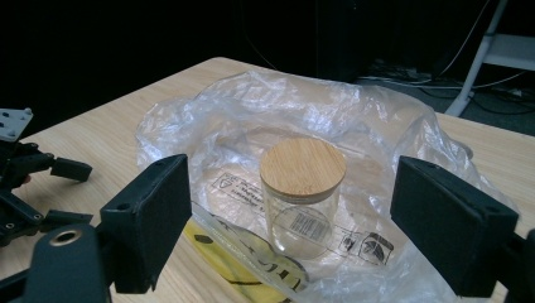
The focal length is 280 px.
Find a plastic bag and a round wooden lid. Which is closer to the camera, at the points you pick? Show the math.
Plastic bag: at (259, 109), depth ≈ 33.0 cm
Round wooden lid: at (303, 163), depth ≈ 21.5 cm
Comparison: 21.5 < 33.0
Closer: round wooden lid
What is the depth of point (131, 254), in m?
0.065
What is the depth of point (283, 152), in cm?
22.9
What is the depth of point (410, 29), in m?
1.788
